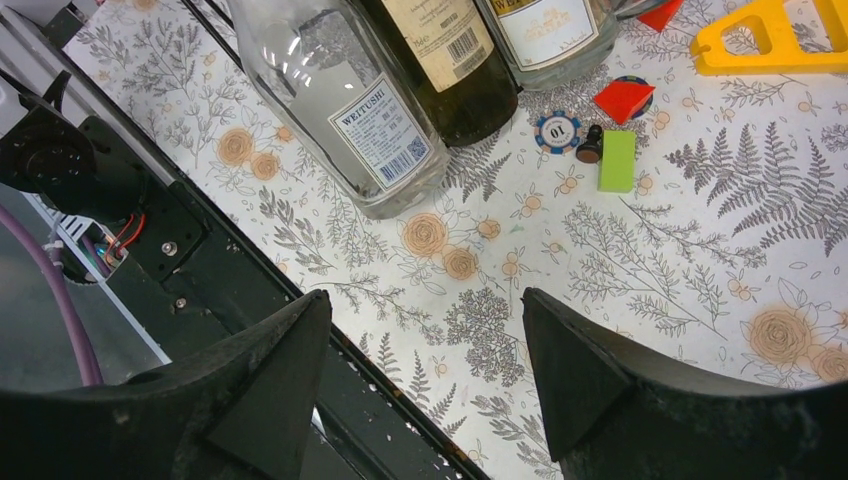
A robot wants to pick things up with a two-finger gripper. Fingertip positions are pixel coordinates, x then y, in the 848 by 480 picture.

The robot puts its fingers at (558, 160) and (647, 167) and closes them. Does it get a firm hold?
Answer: Yes

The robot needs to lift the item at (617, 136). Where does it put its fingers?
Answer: [[584, 117], [623, 206]]

